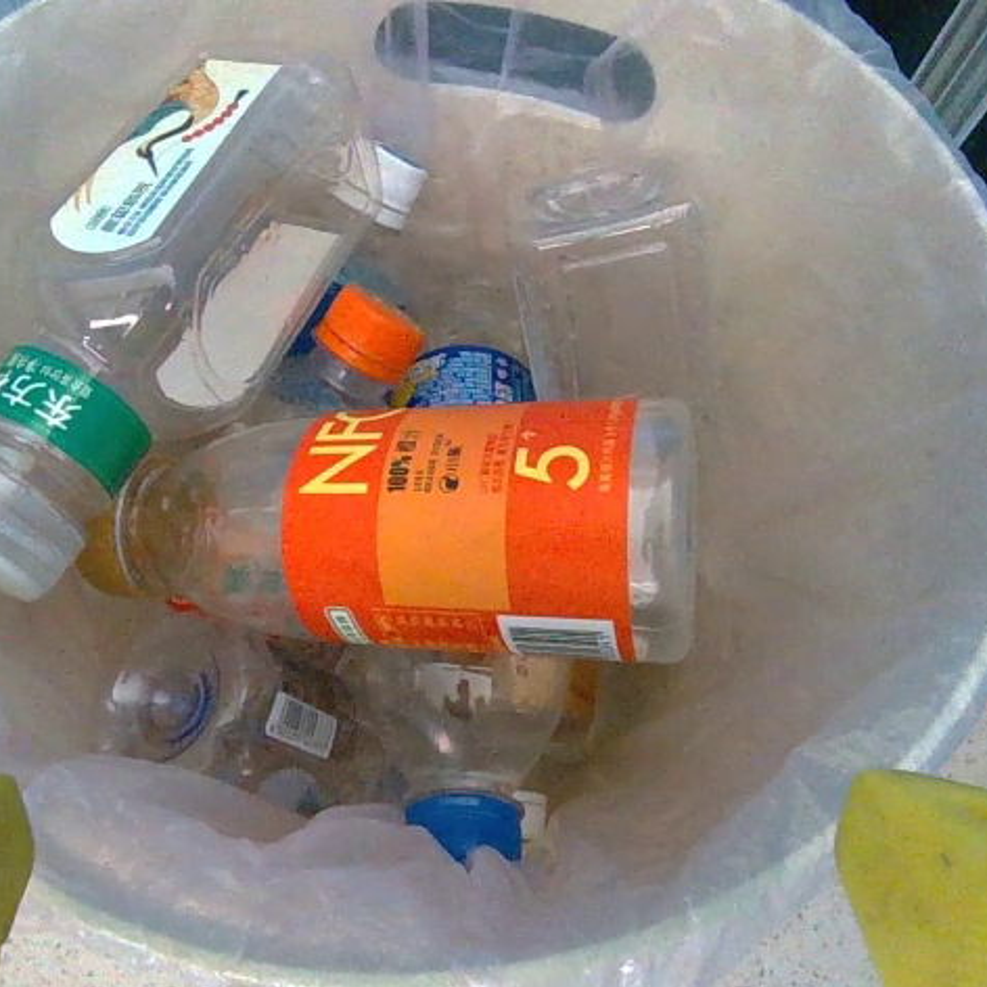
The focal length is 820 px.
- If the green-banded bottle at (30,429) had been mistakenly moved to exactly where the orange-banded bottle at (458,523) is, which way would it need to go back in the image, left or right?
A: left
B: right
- A
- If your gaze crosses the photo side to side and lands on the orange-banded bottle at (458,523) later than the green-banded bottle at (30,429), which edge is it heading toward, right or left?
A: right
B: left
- A
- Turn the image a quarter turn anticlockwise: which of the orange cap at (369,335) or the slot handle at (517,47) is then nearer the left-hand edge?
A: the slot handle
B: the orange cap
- A
